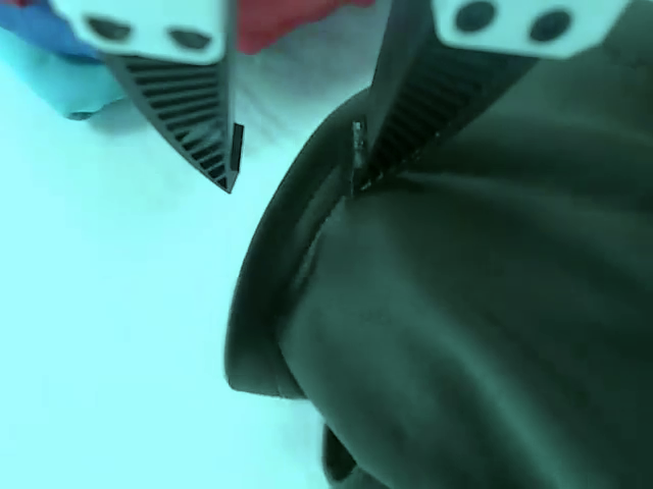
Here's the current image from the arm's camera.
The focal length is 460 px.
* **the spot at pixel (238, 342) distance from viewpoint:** 14.8 cm.
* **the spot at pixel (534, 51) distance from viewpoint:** 7.4 cm.
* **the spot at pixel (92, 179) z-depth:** 17.3 cm.
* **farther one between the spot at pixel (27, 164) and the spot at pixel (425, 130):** The spot at pixel (27, 164).
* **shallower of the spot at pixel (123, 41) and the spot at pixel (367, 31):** The spot at pixel (123, 41).
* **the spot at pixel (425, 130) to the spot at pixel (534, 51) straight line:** 3.1 cm.
